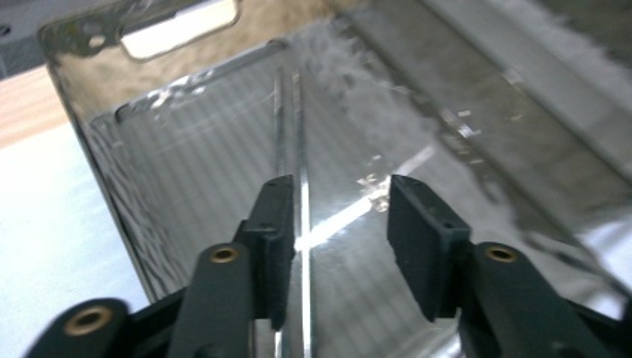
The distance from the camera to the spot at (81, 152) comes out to 229 millimetres.
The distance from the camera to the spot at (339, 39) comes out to 275 millimetres.
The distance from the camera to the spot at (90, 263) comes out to 195 millimetres.
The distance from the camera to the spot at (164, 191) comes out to 217 millimetres.
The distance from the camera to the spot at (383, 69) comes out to 260 millimetres.
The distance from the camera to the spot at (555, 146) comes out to 166 millimetres.
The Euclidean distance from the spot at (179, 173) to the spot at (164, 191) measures 15 millimetres.
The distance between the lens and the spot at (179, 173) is 222 millimetres.
